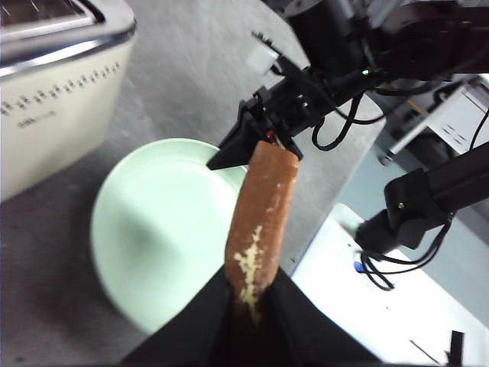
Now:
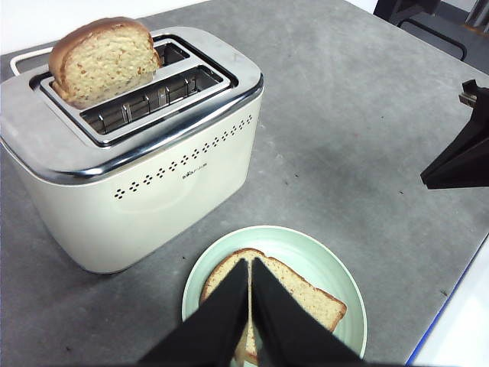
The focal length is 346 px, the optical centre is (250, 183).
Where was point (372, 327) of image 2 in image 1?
hidden
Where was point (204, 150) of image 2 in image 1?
[52, 93]
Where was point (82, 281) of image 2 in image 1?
out of view
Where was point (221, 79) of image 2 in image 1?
[82, 12]
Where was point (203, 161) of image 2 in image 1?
[50, 108]
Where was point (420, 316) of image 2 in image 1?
hidden
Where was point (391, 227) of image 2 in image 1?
hidden
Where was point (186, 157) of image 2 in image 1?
[24, 99]
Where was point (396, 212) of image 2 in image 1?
hidden
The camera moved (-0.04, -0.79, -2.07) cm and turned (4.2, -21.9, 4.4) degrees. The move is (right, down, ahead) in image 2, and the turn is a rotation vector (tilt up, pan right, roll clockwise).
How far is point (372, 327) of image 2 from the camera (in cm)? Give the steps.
Match in image 1: hidden, so can't triangulate
Estimated depth ≈ 40.7 cm
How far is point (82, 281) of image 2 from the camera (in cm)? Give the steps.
Match in image 1: out of view, so can't triangulate
Estimated depth ≈ 39.3 cm
